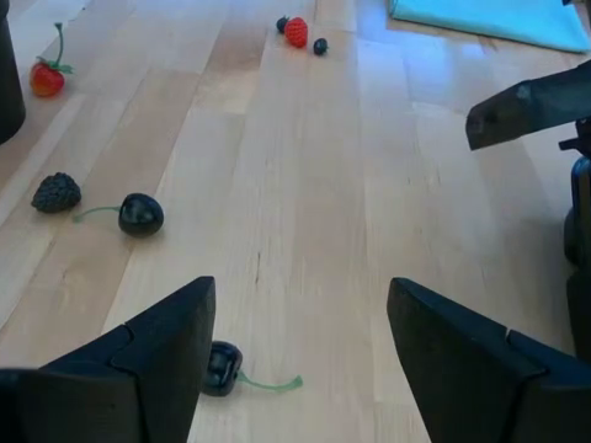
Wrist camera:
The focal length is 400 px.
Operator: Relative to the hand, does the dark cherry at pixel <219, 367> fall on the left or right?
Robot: I'm going with left.
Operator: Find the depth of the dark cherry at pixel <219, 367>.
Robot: About 17.9 cm.
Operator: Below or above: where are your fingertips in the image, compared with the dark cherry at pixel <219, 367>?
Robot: In the image, the fingertips are above the dark cherry at pixel <219, 367>.
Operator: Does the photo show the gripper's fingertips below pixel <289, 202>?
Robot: Yes.
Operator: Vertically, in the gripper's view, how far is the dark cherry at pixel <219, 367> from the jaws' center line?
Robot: Should be 6.5 cm down.
